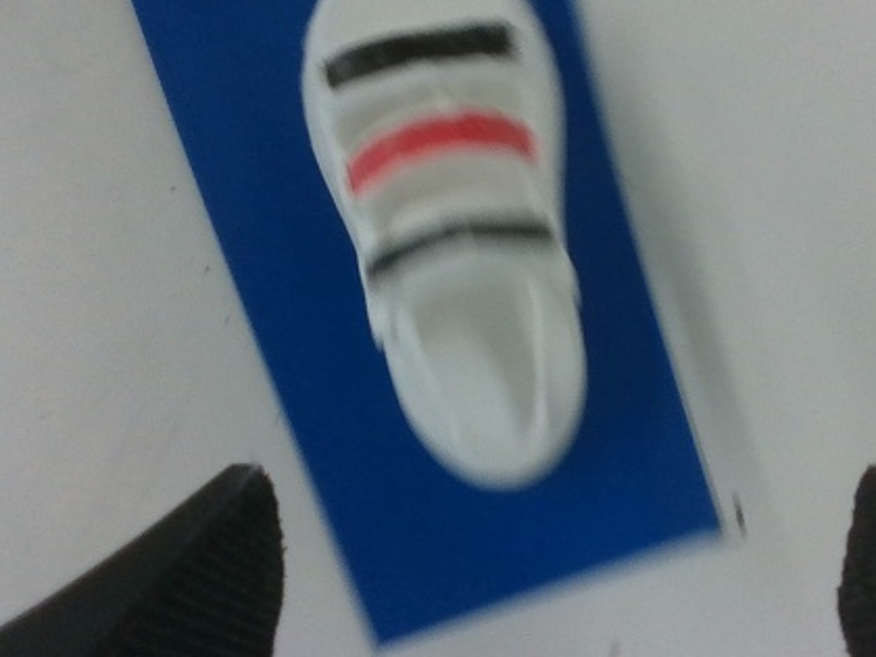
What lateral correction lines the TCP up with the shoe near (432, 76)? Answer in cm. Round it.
left 2 centimetres
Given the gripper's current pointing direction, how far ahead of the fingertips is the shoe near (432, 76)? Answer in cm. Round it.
9 centimetres
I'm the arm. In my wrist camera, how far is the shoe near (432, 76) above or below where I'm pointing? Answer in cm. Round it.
up 5 centimetres
